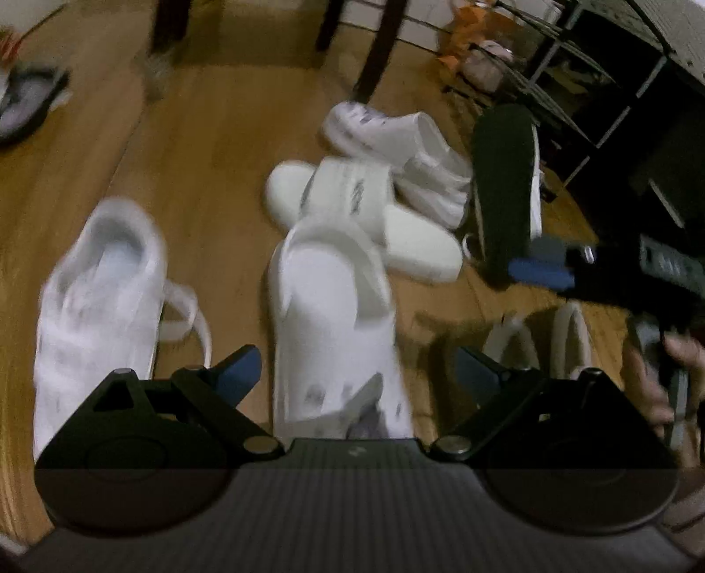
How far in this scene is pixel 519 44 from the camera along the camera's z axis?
101.2cm

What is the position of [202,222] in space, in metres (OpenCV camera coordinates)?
(-0.177, -0.067, 0.349)

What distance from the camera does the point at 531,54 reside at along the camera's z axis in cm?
99.1

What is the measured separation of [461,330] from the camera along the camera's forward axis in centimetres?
40.1

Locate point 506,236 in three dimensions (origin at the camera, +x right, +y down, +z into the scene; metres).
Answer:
(0.204, -0.060, 0.410)

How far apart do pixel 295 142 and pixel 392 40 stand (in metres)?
0.293

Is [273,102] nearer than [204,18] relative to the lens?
Yes

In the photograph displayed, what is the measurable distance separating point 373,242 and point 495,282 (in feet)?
0.755

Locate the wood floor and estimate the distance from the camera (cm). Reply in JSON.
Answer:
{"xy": [212, 154], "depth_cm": 41.2}

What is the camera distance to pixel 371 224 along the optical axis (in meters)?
0.356

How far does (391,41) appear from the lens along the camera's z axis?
0.511 m

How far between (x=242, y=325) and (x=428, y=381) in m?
0.204

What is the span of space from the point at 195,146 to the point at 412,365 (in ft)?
1.368

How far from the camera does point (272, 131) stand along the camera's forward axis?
0.489 metres

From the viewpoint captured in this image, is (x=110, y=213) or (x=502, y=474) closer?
(x=502, y=474)

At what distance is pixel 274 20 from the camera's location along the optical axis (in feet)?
2.824

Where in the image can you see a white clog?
(335, 318)

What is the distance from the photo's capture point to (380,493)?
49 millimetres

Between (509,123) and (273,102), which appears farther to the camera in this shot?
(273,102)
